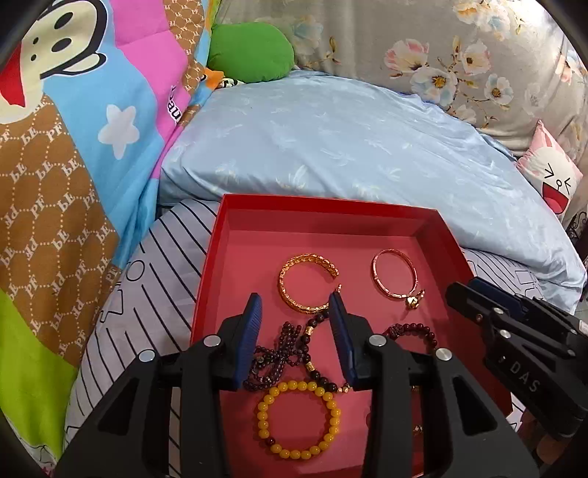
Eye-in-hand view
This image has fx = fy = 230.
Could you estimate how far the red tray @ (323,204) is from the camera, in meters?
I'd estimate 0.220 m.
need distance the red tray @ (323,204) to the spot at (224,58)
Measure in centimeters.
Close to 66.0 cm.
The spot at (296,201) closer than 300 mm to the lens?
Yep.
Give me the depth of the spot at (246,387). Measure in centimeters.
Maybe 13.8 cm.
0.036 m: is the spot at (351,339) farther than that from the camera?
Yep.
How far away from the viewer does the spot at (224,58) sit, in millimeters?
Approximately 518 mm.
